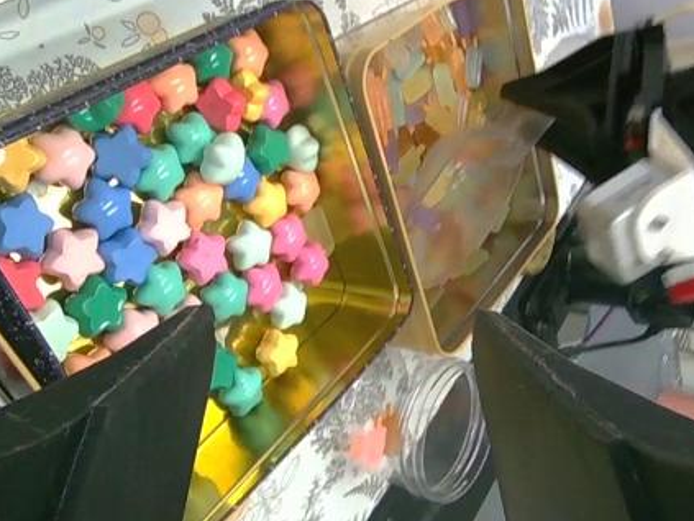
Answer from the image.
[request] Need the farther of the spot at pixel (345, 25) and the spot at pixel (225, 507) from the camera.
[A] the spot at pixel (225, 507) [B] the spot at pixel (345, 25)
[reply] B
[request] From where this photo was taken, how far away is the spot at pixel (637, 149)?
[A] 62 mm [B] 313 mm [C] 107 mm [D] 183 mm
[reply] B
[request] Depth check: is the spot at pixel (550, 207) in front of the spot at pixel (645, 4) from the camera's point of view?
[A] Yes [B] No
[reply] A
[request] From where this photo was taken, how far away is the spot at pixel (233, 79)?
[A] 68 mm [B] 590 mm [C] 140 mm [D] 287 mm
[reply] D
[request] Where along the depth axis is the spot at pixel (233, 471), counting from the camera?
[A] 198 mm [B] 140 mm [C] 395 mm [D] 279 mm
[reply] D
